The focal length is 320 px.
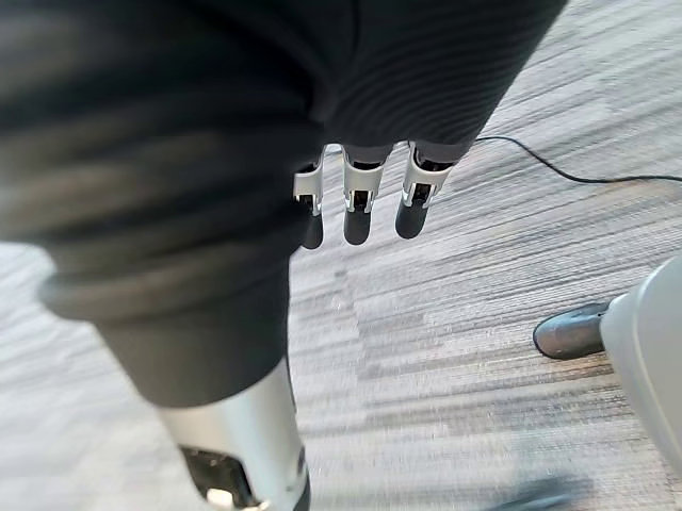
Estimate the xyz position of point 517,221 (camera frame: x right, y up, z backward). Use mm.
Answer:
(317, 81, -557)

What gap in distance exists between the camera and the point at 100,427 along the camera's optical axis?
859mm

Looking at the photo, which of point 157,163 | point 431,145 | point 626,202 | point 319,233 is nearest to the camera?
point 157,163

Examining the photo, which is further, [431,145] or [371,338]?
[371,338]

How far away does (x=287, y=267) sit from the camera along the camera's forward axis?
7.1 cm

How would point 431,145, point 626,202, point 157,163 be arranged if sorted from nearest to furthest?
point 157,163 < point 431,145 < point 626,202

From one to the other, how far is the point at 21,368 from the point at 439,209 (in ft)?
4.54

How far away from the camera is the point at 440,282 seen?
58.4 cm

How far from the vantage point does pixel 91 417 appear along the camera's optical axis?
88.0cm

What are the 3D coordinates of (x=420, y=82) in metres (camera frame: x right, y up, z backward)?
(0.019, 0.041, -0.070)

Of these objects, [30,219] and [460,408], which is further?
[460,408]

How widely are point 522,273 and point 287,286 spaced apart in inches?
22.18

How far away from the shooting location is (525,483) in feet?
1.58

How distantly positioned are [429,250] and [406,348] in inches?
7.32

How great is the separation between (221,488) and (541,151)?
0.68m

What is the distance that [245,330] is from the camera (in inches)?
2.54

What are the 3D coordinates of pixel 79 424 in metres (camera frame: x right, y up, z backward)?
(-0.711, -0.435, -0.898)

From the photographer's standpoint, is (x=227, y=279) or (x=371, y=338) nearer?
(x=227, y=279)

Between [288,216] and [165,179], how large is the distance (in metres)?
0.02

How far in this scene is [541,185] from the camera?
55.4cm

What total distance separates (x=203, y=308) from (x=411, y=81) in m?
0.06

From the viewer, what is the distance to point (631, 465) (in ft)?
1.43

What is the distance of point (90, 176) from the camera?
0.146 feet
